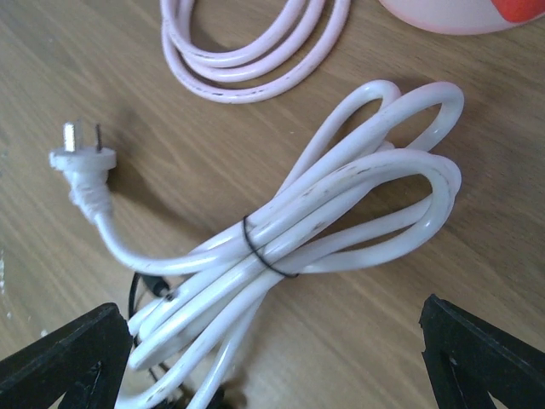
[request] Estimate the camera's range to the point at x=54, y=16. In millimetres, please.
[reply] Approximately 244 millimetres.
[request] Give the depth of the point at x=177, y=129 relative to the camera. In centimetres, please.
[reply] Roughly 19.1 centimetres.
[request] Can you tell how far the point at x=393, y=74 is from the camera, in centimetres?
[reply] Somewhere near 14.9 centimetres.
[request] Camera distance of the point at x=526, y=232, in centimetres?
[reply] About 12.5 centimetres.
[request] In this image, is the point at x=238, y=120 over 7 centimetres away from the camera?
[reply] yes
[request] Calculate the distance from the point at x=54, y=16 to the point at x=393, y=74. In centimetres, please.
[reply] I get 25.0 centimetres.
